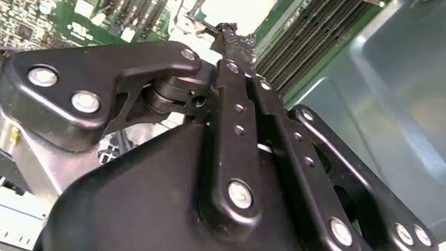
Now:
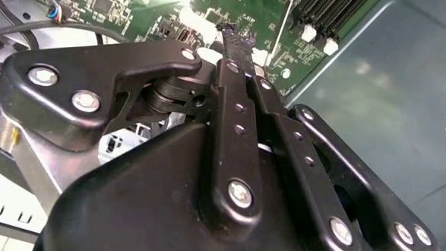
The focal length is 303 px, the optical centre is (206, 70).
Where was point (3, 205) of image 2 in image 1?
[7, 231]
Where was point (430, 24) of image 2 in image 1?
[342, 107]
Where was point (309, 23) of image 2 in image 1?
hidden
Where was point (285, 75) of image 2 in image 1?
hidden
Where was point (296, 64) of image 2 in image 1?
hidden
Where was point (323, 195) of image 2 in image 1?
on the gripper
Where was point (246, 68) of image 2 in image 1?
on the gripper
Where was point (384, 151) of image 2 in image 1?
hidden
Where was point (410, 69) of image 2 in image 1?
hidden
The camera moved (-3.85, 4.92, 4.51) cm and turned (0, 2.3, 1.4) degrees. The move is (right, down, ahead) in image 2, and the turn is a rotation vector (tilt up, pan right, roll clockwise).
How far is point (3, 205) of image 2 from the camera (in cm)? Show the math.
In image 1: (7, 231)
Lens distortion: small
Corrected for the turn = (7, 231) rotated by (0, -2.3, -1.4) degrees = (-7, 241)
Disparity in y = 241 - 205 = 36 px
Pixels from centre = 241 - 70 = 171 px
Depth = (focal length * move down - pixels from centre * move ahead) / disparity = (303 * 4.92 - 171 * 4.51) / 36 = (1490.76 - 771.21) / 36 = 719.55 / 36 = 20.0 cm
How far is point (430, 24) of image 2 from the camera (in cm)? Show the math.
In image 1: (342, 107)
Lens distortion: small
Corrected for the turn = (342, 107) rotated by (0, -2.3, -1.4) degrees = (328, 103)
Disparity in x = 328 - 430 = -102 px
Pixels from centre = 328 - 206 = 122 px
Depth = (focal length * move right - pixels from centre * move ahead) / disparity = (303 * (-3.85) - 122 * 4.51) / (-102) = (-1166.55 - 550.22) / (-102) = -1716.77 / (-102) = 16.8 cm
